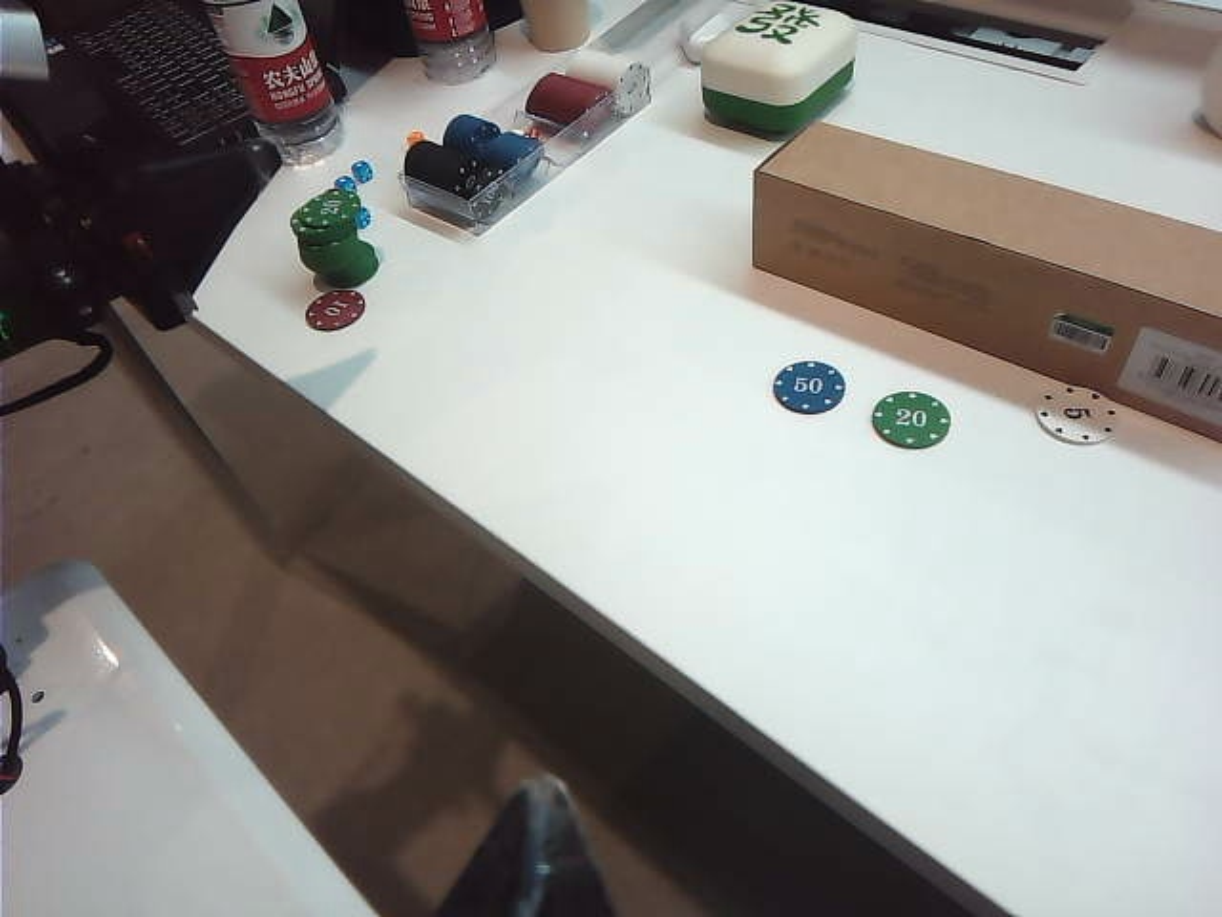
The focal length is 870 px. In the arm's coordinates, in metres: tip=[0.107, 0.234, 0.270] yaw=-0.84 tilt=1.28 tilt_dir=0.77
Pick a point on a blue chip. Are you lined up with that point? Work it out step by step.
Blue chip: at (808, 384)
Going straight down, the gripper lands: below the image
Offset right in the image ≈ 0.072 m
Offset up in the image ≈ 0.313 m
Image right, in the arm's axes = (cos(yaw), sin(yaw)) = (cos(-0.84), sin(-0.84)) = (0.667, -0.745)
Image up, in the arm's axes = (-sin(yaw), cos(yaw)) = (0.745, 0.667)
Move = offset right × image right + offset up × image up = 0.072 × (0.667, -0.745) + 0.313 × (0.745, 0.667) = (0.281, 0.155) m
Goal = tip + move = (0.107, 0.234) + (0.281, 0.155) = (0.388, 0.389) m
Distance to move = √(0.281² + 0.155²) = 0.321 m
Lined up (within 0.02 m)? 0.321 ≥ 0.02, so no
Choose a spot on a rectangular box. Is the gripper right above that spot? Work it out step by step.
Rectangular box: at (993, 251)
Going straight down, the gripper lands: below the image
Offset right in the image ≈ 0.163 m
Offset up in the image ≈ 0.335 m
Image right, in the arm's axes = (cos(yaw), sin(yaw)) = (cos(-0.84), sin(-0.84)) = (0.667, -0.745)
Image up, in the arm's axes = (-sin(yaw), cos(yaw)) = (0.745, 0.667)
Move = offset right × image right + offset up × image up = 0.163 × (0.667, -0.745) + 0.335 × (0.745, 0.667) = (0.358, 0.102) m
Goal = tip + move = (0.107, 0.234) + (0.358, 0.102) = (0.465, 0.336) m
Distance to move = √(0.358² + 0.102²) = 0.372 m
Lined up (within 0.02 m)? 0.372 ≥ 0.02, so no
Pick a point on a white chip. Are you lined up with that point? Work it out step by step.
White chip: at (1077, 417)
Going straight down, the gripper lands: below the image
Offset right in the image ≈ 0.201 m
Offset up in the image ≈ 0.277 m
Image right, in the arm's axes = (cos(yaw), sin(yaw)) = (cos(-0.84), sin(-0.84)) = (0.667, -0.745)
Image up, in the arm's axes = (-sin(yaw), cos(yaw)) = (0.745, 0.667)
Move = offset right × image right + offset up × image up = 0.201 × (0.667, -0.745) + 0.277 × (0.745, 0.667) = (0.340, 0.035) m
Goal = tip + move = (0.107, 0.234) + (0.340, 0.035) = (0.447, 0.269) m
Distance to move = √(0.340² + 0.035²) = 0.342 m
Lined up (within 0.02 m)? 0.342 ≥ 0.02, so no
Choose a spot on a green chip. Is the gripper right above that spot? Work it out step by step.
Green chip: at (911, 421)
Going straight down, the gripper lands: below the image
Offset right in the image ≈ 0.121 m
Offset up in the image ≈ 0.281 m
Image right, in the arm's axes = (cos(yaw), sin(yaw)) = (cos(-0.84), sin(-0.84)) = (0.667, -0.745)
Image up, in the arm's axes = (-sin(yaw), cos(yaw)) = (0.745, 0.667)
Move = offset right × image right + offset up × image up = 0.121 × (0.667, -0.745) + 0.281 × (0.745, 0.667) = (0.290, 0.097) m
Goal = tip + move = (0.107, 0.234) + (0.290, 0.097) = (0.397, 0.331) m
Distance to move = √(0.290² + 0.097²) = 0.306 m
Lined up (within 0.02 m)? 0.306 ≥ 0.02, so no
